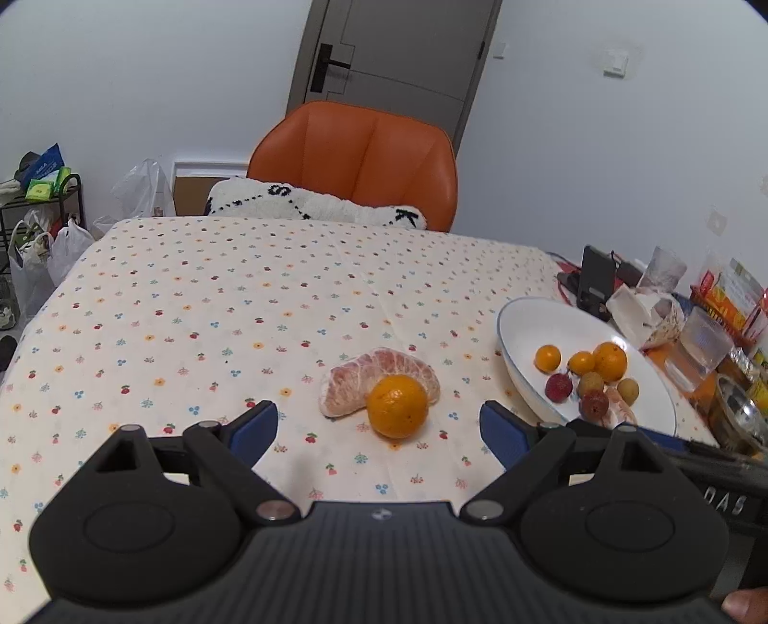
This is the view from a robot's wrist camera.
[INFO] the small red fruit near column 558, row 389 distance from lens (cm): 27
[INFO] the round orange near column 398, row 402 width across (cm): 4
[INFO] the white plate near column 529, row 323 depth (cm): 33
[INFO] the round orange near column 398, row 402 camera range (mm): 201
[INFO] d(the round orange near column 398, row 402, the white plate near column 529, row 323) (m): 0.19
